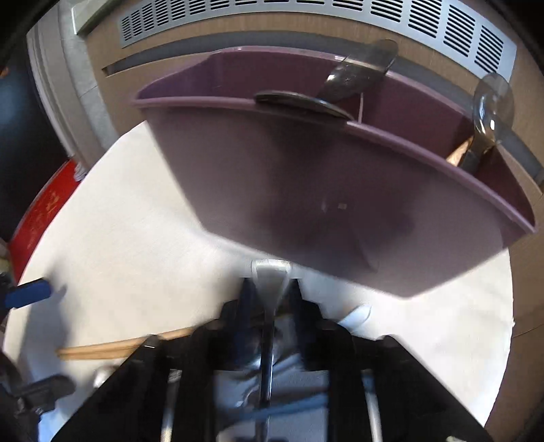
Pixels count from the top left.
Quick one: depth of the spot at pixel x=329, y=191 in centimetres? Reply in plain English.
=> In camera coordinates, the spot at pixel x=329, y=191 has a depth of 6.6 centimetres.
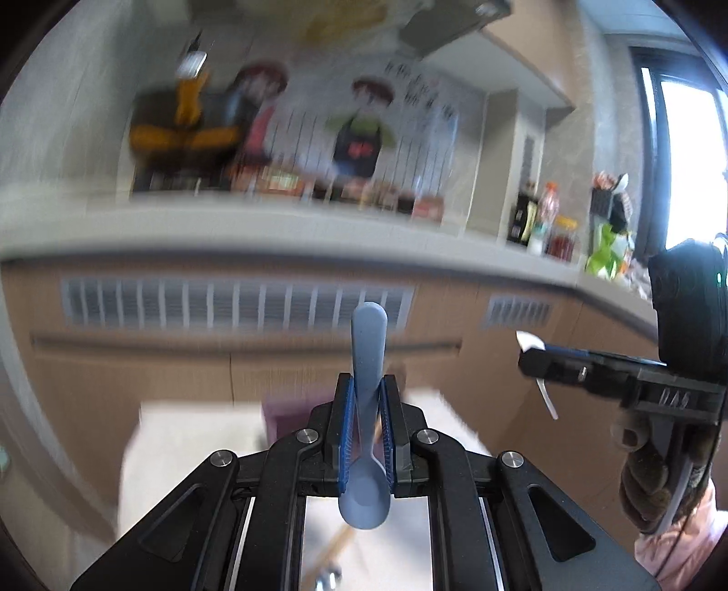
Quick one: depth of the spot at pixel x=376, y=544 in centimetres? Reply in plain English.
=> In camera coordinates, the spot at pixel x=376, y=544 has a depth of 24.2 centimetres.
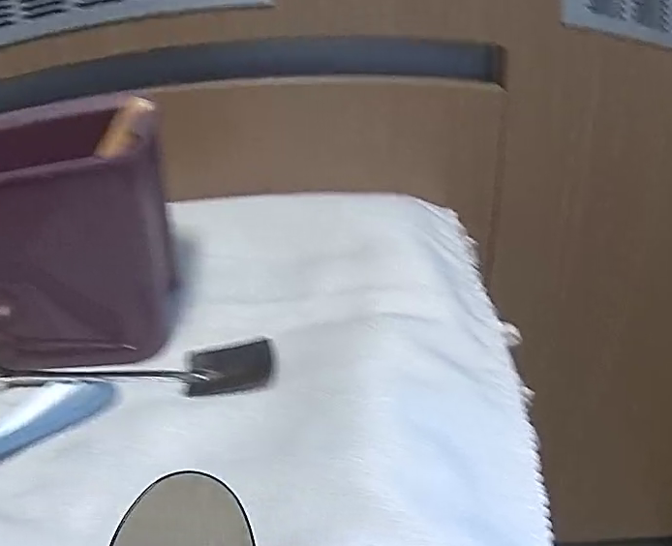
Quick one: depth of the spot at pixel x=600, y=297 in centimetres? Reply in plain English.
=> In camera coordinates, the spot at pixel x=600, y=297 has a depth of 47.1 centimetres.
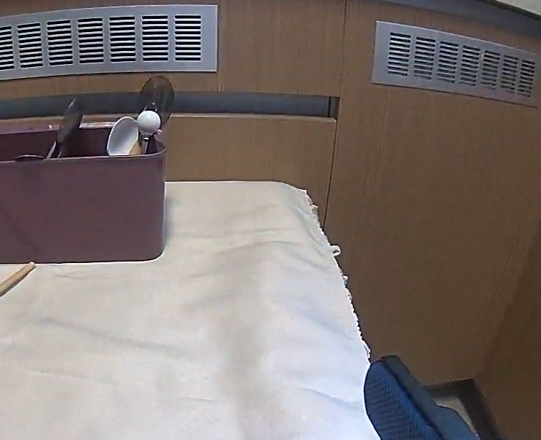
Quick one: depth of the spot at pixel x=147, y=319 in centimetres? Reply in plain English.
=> In camera coordinates, the spot at pixel x=147, y=319 has a depth of 32.5 centimetres.
